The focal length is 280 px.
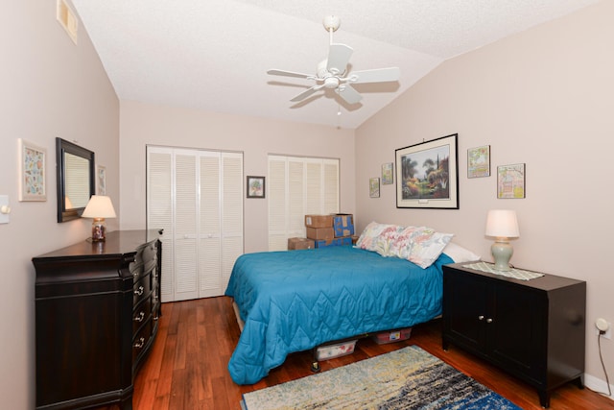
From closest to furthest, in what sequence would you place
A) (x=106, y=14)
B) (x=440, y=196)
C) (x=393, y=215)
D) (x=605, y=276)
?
(x=605, y=276), (x=106, y=14), (x=440, y=196), (x=393, y=215)

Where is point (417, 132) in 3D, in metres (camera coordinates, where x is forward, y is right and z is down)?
(3.61, 1.42, -0.92)

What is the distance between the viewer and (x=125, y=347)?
1.81 metres

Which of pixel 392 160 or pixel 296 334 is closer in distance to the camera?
pixel 296 334

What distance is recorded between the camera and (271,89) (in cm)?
360

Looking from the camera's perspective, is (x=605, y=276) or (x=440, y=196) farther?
(x=440, y=196)

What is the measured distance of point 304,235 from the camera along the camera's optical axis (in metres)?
4.63

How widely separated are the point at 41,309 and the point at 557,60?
4020 mm

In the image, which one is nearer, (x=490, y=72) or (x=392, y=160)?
(x=490, y=72)

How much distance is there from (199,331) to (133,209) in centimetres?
183

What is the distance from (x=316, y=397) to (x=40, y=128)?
8.31 ft

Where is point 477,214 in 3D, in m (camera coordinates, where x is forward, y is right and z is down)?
(2.91, 1.75, 0.10)

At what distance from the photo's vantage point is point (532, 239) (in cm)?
244

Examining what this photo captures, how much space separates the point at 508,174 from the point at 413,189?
47.0 inches

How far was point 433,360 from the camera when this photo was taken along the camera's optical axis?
2.40m

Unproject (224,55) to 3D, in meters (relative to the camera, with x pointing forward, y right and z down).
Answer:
(2.91, -0.85, -1.54)

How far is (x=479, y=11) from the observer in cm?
227

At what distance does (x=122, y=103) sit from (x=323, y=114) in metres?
2.73

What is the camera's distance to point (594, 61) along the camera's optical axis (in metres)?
2.05

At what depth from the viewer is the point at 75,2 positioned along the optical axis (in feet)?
7.37

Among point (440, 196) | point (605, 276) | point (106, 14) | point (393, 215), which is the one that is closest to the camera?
point (605, 276)

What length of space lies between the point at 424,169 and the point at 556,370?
7.35ft

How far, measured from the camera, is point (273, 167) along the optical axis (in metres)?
4.45
